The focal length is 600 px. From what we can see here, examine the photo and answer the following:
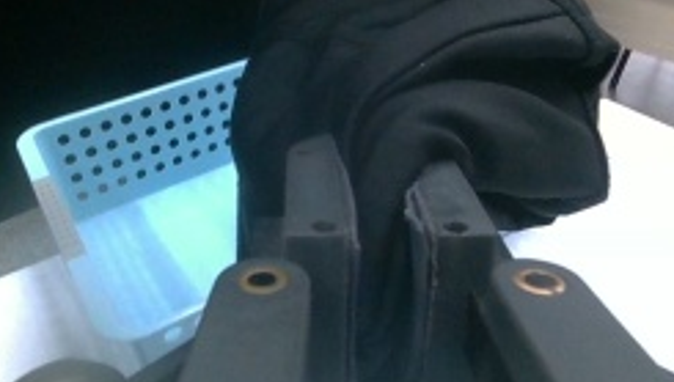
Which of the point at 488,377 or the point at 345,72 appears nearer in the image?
the point at 488,377

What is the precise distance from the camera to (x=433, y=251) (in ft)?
0.262

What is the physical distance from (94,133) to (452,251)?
0.380 metres

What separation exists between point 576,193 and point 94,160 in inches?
14.28

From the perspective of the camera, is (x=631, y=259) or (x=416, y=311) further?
(x=631, y=259)

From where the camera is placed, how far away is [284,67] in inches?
5.61

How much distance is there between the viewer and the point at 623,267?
388mm

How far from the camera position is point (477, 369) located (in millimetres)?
79

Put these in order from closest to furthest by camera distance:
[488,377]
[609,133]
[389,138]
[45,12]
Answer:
[488,377], [389,138], [609,133], [45,12]

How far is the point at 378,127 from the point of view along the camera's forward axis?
109mm

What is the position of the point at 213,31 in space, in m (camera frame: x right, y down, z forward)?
(-0.242, -0.312, 1.141)

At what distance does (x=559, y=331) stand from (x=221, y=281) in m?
0.038

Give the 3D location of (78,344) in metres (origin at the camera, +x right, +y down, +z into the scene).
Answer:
(-0.153, 0.091, 0.352)

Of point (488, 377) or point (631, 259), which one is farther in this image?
point (631, 259)

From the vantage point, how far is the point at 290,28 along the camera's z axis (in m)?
0.148

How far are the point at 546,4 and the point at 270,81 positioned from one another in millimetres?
63

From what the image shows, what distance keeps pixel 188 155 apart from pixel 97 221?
0.082 meters

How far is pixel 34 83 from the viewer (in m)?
1.031

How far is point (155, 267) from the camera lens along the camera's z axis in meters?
0.396

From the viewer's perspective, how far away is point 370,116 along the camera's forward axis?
11.2 cm

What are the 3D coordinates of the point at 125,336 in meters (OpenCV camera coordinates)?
(-0.089, 0.061, 0.251)

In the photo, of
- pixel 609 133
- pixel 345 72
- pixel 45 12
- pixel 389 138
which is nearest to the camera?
pixel 389 138
